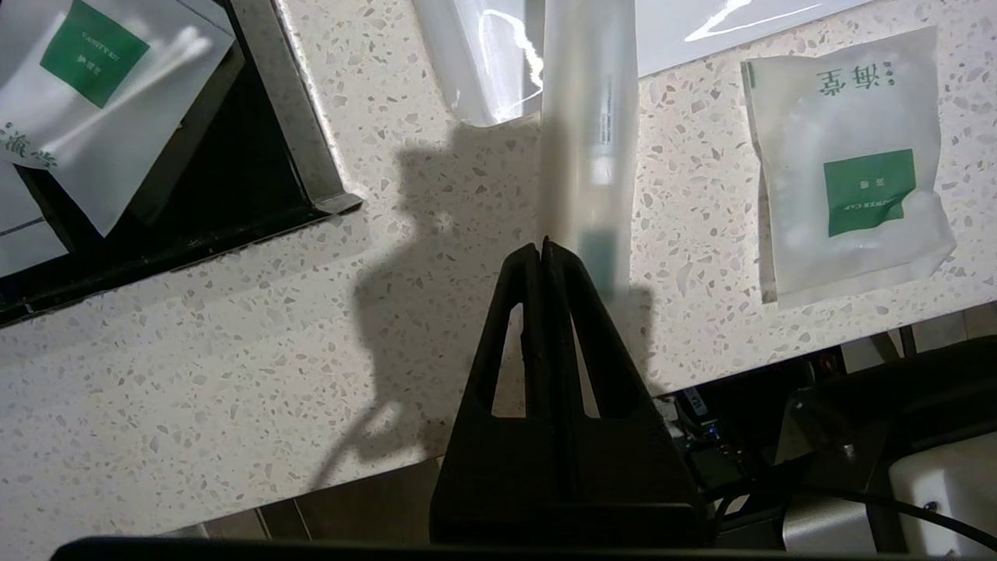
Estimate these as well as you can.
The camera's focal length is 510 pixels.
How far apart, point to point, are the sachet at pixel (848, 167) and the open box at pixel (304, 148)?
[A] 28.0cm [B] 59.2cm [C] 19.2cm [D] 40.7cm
C
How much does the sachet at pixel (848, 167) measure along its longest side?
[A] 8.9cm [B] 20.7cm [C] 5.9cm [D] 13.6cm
A
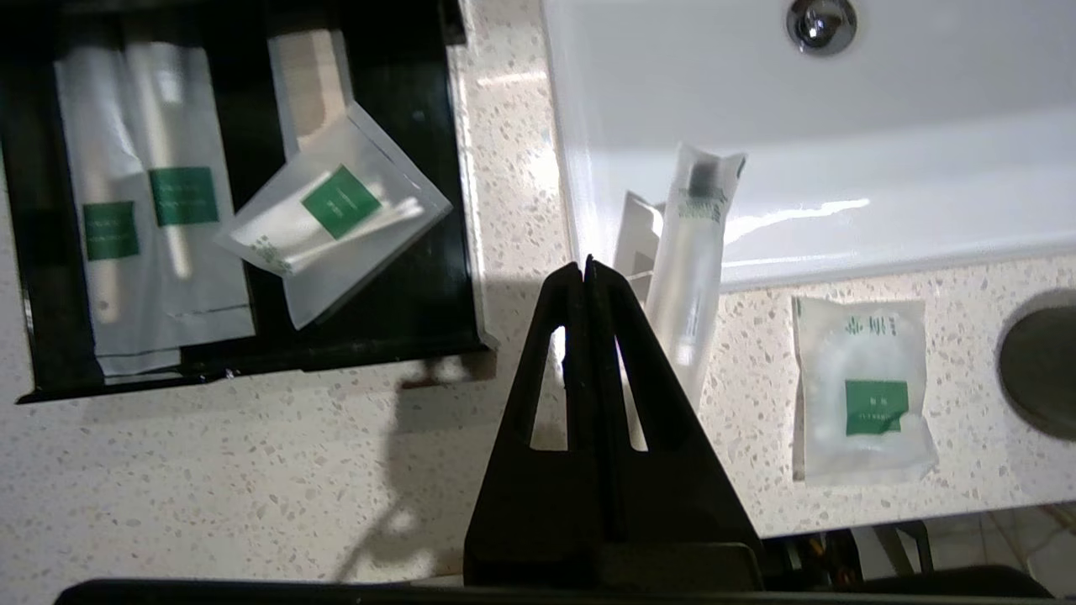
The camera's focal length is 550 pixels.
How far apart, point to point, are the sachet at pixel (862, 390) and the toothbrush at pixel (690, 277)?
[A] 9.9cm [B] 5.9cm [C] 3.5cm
A
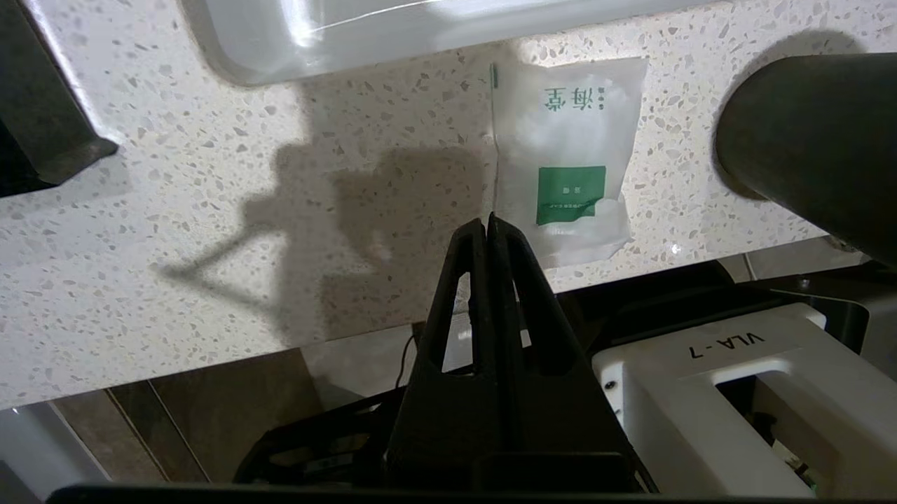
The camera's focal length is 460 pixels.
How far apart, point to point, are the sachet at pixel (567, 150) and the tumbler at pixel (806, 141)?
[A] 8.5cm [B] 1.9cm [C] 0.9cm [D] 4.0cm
A
